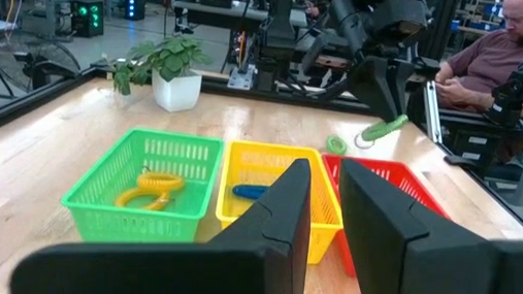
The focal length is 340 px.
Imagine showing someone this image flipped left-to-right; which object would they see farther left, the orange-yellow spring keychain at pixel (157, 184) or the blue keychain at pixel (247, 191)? the blue keychain
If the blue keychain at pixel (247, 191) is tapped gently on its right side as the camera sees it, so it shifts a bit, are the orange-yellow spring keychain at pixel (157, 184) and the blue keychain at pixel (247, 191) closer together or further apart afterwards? closer together
